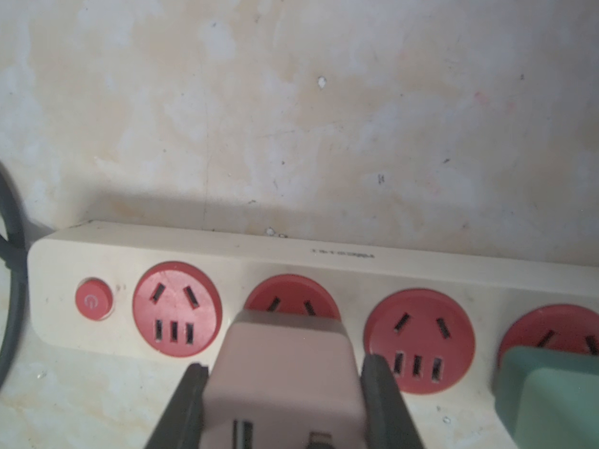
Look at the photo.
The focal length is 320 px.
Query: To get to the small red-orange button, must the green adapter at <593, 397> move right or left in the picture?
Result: left
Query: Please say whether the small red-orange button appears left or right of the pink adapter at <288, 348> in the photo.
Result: left
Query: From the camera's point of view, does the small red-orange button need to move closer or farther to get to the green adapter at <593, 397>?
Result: closer
